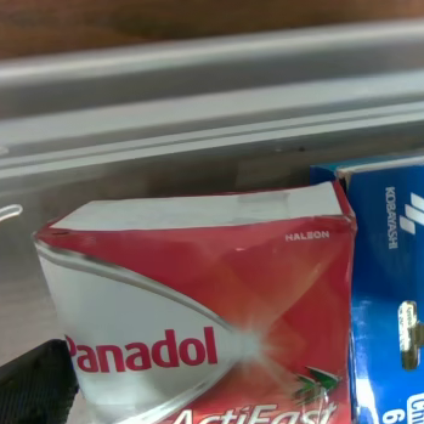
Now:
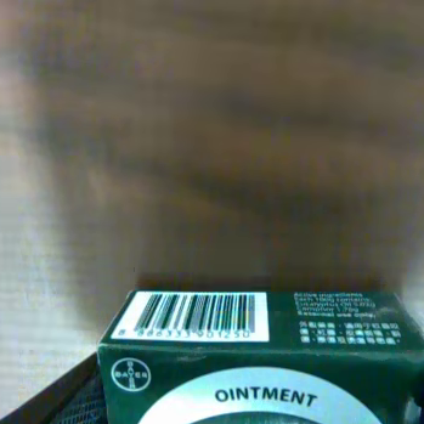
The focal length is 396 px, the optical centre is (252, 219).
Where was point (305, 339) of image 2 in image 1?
moved
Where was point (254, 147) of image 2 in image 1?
out of view
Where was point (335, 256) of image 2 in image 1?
out of view
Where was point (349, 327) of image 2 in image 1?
moved
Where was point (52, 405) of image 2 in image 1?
on the gripper
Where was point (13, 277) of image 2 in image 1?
out of view
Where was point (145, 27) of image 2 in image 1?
out of view
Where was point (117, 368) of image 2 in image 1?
moved
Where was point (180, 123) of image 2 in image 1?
out of view
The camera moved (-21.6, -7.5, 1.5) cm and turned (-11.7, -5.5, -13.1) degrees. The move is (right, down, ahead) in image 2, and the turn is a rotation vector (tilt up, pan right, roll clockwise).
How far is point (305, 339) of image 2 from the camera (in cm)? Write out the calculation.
Same point in image 1: it moved, so can't triangulate
Estimated depth ≈ 7.2 cm
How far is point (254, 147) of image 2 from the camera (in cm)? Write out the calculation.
Same point in image 1: out of view, so can't triangulate
Estimated depth ≈ 8.2 cm
